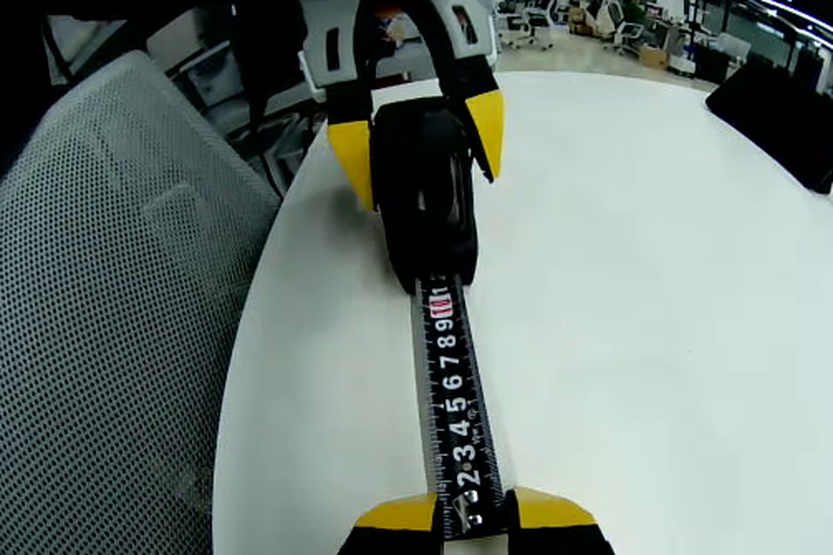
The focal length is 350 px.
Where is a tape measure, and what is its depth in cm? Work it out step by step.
Pixel: (457, 439)
Edges: (422, 413), (482, 401)
Apparent size = sqrt((482 - 422)^2 + (413 - 401)^2) = 61 px
True size: about 2.4 cm
Depth = focal length * true size / apparent size = 350 * 2.4 / 61 = 13.8 cm
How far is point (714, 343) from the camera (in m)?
0.158
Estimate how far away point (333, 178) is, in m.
0.270
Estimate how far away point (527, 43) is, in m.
3.193
